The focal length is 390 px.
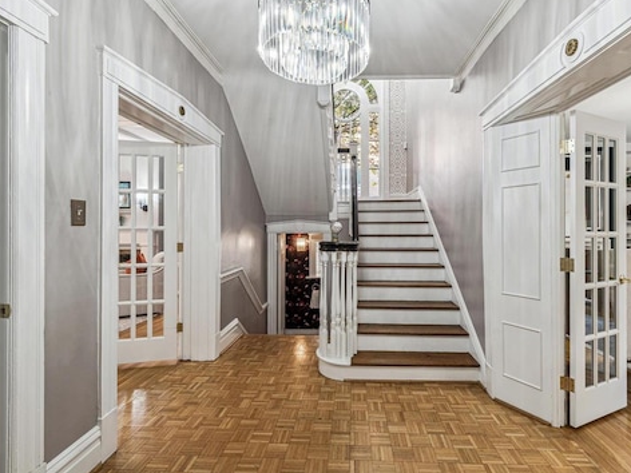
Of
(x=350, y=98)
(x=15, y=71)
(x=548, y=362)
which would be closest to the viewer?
(x=15, y=71)

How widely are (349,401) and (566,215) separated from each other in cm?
196

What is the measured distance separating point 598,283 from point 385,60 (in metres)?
2.40

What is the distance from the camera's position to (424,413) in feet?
8.75

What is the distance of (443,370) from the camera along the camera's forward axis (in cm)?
318

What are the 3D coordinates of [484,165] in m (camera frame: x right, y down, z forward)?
(1.33, -0.56, 2.96)

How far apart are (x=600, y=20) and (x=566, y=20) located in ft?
1.17

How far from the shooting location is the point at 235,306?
4539 mm

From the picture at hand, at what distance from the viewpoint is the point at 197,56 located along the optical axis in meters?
3.25

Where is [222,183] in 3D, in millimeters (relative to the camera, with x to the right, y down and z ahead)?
(-909, -531, 3982)

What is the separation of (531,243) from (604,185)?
25.4 inches

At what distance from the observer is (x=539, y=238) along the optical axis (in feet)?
8.15

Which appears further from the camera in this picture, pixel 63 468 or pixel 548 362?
pixel 548 362

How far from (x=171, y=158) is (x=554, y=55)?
3.11 metres

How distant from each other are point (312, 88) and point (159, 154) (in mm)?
1606

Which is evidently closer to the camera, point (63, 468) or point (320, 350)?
point (63, 468)

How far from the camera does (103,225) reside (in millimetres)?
2151

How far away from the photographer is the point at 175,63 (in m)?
2.88

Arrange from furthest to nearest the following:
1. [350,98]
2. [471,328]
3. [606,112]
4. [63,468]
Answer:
[350,98], [606,112], [471,328], [63,468]

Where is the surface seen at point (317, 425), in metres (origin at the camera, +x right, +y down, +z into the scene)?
(0.02, 1.20, 2.54)

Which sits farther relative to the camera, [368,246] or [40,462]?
[368,246]

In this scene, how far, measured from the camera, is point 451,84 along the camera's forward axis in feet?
13.0

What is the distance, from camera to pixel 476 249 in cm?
323
